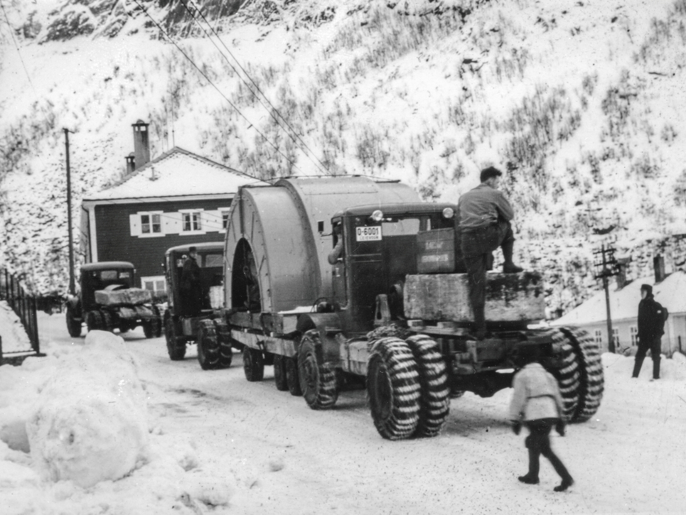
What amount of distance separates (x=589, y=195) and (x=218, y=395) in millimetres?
30734

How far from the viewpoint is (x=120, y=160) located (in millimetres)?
72147

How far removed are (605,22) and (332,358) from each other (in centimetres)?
4410

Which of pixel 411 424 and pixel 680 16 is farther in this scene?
pixel 680 16

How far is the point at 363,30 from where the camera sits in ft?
219

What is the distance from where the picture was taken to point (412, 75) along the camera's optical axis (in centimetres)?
6195

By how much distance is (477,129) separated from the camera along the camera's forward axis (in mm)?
53547

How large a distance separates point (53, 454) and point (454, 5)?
67.3 m

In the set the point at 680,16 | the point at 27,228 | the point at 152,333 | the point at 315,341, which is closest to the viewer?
the point at 315,341

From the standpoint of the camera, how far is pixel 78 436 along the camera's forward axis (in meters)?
7.35

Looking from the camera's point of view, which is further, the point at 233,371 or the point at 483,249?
the point at 233,371

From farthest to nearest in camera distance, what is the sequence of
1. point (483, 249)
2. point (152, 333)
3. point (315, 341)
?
1. point (152, 333)
2. point (315, 341)
3. point (483, 249)

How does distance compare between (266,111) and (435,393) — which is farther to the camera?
(266,111)

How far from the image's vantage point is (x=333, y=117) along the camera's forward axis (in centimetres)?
6287

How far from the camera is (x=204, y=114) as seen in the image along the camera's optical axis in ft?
252

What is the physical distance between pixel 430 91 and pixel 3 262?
101 ft

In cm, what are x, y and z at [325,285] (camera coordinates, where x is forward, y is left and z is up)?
(1515, 29, -46)

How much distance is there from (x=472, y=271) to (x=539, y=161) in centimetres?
3801

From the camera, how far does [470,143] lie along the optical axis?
52.0m

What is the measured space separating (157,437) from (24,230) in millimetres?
60051

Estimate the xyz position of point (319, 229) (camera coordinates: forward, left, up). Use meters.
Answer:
(15.16, 0.39, 0.46)

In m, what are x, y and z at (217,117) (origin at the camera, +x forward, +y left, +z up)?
(75.53, 10.22, 11.36)

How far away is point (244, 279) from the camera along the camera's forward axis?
18.9m
